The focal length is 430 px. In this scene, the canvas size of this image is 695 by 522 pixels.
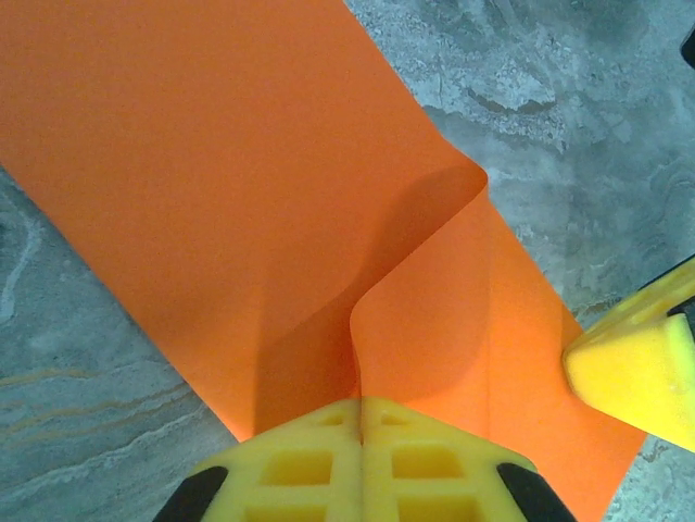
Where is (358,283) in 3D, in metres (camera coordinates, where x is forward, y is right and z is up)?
(0.110, 0.002, -0.006)

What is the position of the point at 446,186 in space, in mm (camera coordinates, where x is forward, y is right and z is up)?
(126, 28, 22)

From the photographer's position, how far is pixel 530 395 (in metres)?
0.125

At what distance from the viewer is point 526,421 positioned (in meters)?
0.122

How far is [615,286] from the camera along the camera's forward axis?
14.8 centimetres

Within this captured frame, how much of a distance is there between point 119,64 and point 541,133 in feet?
0.426

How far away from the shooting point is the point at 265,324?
3.90 inches

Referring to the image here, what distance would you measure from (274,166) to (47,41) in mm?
54

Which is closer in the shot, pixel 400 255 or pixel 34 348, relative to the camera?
pixel 34 348

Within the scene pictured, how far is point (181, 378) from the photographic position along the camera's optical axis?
0.091 m

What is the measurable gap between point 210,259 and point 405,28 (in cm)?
9.5

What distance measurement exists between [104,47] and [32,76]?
0.053 ft

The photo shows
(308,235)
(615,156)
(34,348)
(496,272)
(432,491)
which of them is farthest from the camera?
(615,156)

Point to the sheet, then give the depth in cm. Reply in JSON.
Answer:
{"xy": [217, 174], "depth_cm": 10.0}

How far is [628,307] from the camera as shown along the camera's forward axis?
0.129m

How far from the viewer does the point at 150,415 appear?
8.7 cm

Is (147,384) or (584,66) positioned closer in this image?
(147,384)

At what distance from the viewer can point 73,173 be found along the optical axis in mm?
89
